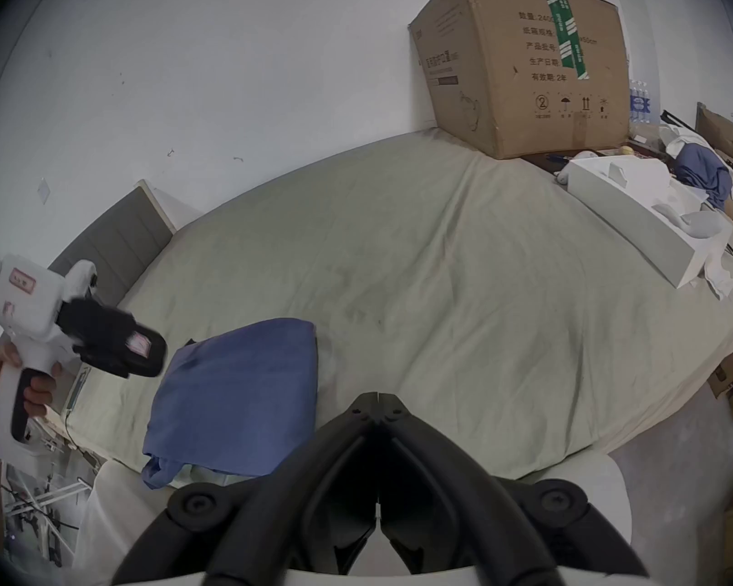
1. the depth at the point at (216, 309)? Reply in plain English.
The camera sees the point at (216, 309) at a depth of 42.6 cm.
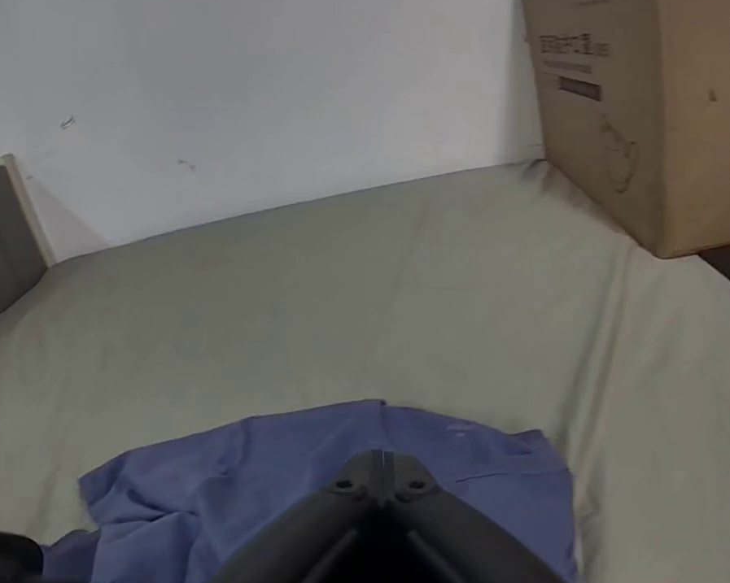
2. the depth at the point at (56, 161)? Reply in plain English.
The camera sees the point at (56, 161) at a depth of 115.1 cm.
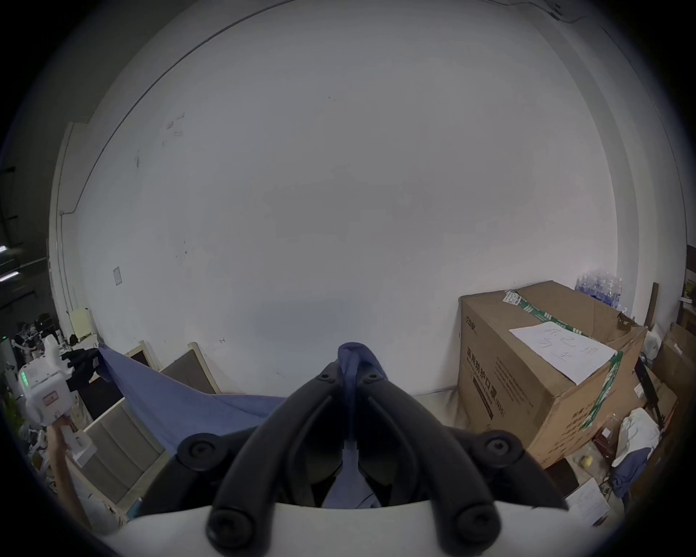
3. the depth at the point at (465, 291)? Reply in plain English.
The camera sees the point at (465, 291) at a depth of 78.1 cm.
